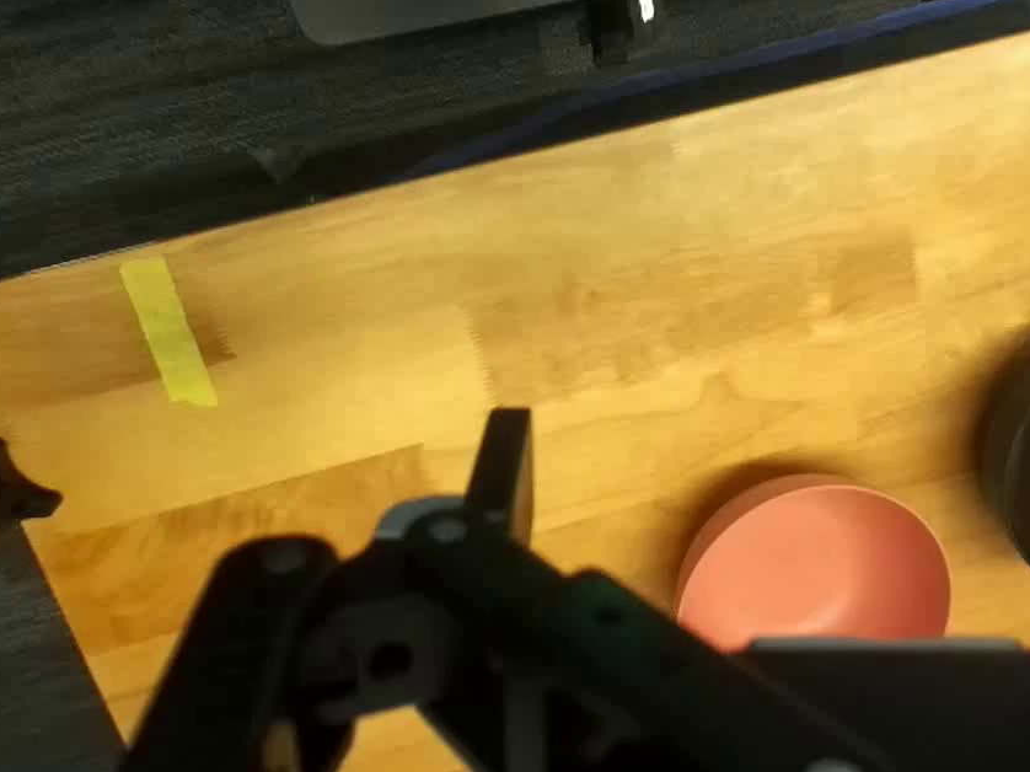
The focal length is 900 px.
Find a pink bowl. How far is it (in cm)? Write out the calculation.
Location: (815, 563)
Edge pixels: (681, 566), (941, 551)
Size in the image = sqrt((941 - 681)^2 + (566 - 551)^2) = 260 px
Physical size ≈ 16.3 cm
Distance from the camera = focal length * physical size / size in the image = 900 * 16.3 / 260 = 56.4 cm
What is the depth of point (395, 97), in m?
1.272
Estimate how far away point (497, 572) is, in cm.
10.5
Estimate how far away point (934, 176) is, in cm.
54.7
